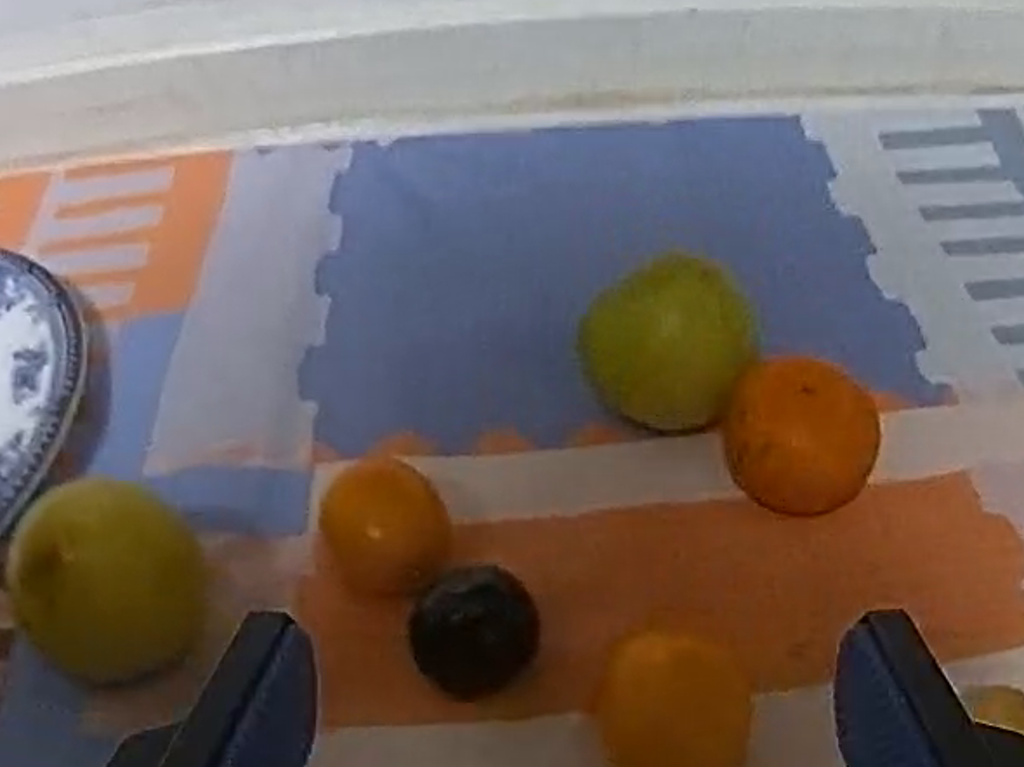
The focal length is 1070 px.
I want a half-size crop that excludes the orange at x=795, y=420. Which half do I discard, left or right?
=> Right.
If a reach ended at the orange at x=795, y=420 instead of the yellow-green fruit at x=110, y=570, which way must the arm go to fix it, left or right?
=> Left.
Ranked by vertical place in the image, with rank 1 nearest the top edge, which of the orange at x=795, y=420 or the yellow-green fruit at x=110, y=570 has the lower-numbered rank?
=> The orange.
